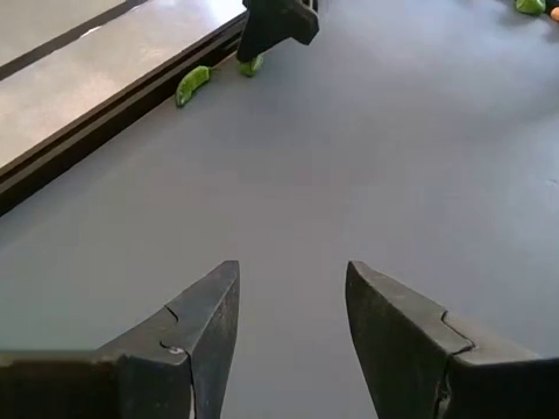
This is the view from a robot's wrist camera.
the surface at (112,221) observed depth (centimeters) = 27.0
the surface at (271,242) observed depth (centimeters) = 28.1
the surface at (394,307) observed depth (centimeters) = 7.6
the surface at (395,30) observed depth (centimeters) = 44.5
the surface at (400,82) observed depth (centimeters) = 39.8
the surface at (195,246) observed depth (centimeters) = 27.0
